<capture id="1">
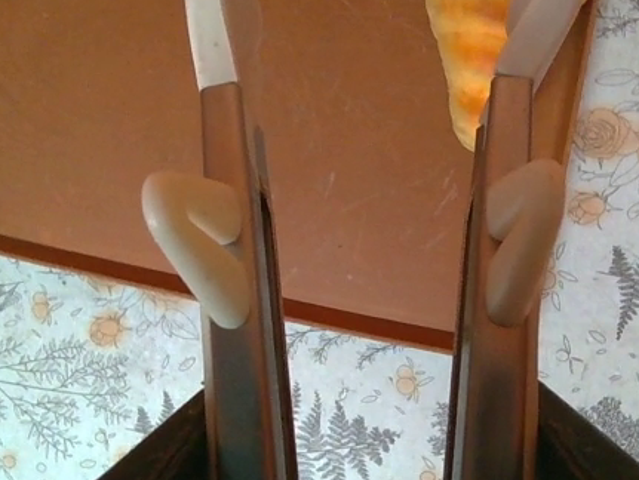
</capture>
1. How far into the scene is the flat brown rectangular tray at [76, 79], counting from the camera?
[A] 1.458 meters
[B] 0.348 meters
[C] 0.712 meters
B
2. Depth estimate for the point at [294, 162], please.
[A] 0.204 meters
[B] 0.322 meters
B
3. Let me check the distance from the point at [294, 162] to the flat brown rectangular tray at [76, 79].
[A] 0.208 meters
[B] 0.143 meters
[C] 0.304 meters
B
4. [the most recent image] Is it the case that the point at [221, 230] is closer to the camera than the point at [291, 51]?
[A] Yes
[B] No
A
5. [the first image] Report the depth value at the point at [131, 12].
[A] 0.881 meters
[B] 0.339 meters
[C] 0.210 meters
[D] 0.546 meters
B
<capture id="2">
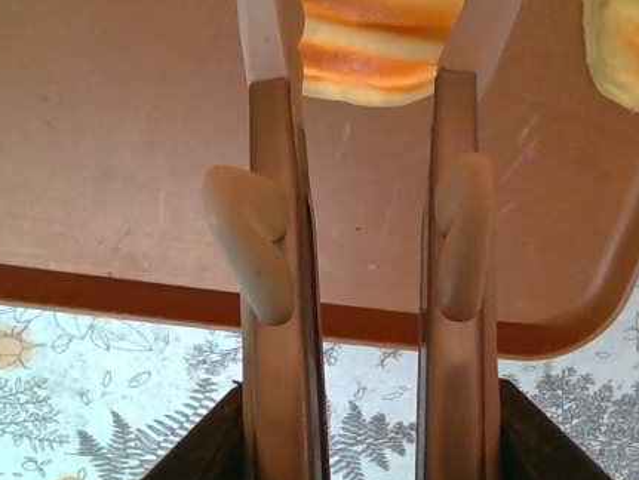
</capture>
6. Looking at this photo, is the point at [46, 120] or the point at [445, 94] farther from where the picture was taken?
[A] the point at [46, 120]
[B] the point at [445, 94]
A
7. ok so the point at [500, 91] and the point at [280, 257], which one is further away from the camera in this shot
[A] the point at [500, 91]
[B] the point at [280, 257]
A
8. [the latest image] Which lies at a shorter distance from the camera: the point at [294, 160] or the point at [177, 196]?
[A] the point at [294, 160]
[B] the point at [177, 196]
A
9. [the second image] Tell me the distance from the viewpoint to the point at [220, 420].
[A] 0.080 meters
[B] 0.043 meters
A
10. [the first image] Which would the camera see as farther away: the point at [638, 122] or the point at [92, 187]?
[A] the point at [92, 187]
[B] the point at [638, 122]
A
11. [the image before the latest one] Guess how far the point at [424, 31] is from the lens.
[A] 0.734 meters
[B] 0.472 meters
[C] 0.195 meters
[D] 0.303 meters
D
